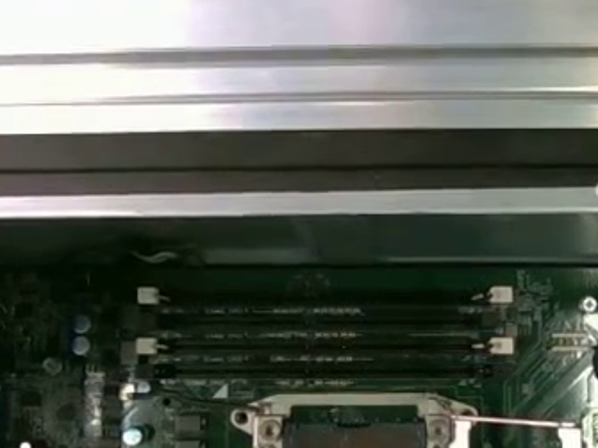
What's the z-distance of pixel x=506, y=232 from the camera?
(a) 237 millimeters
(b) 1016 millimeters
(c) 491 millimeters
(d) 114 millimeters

a

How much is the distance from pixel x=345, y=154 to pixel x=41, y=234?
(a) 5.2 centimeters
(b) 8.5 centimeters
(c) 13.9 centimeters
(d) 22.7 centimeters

c

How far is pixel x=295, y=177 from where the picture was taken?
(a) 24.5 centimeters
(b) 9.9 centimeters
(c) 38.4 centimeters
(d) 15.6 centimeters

d

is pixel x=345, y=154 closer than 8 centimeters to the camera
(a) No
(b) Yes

a

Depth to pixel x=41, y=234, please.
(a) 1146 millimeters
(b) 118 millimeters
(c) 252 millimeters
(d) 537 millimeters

c

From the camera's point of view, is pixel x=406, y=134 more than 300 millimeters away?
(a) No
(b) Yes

a

